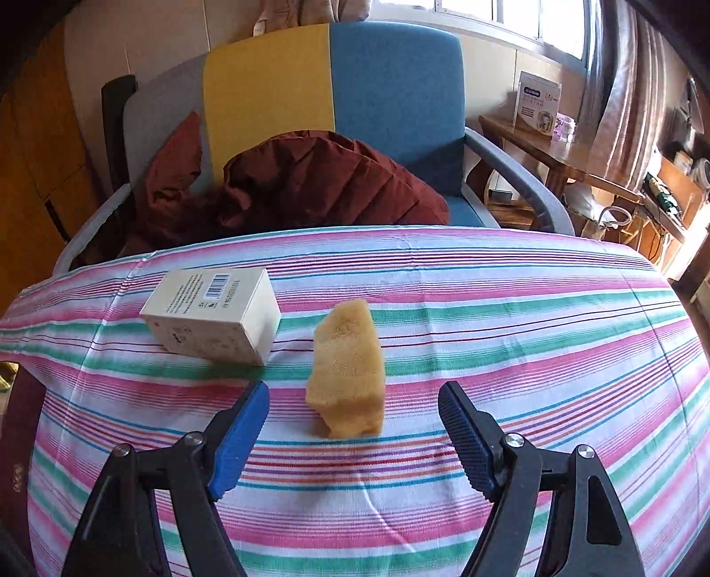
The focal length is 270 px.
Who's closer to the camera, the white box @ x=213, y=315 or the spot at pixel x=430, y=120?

the white box @ x=213, y=315

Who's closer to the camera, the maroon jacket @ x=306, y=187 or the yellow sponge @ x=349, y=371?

the yellow sponge

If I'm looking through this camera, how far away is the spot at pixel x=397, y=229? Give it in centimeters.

30.0 centimeters

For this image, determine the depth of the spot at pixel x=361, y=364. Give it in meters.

0.133 meters

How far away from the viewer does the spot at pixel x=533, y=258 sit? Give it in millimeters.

264 millimeters

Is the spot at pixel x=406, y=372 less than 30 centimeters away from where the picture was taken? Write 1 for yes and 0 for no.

1

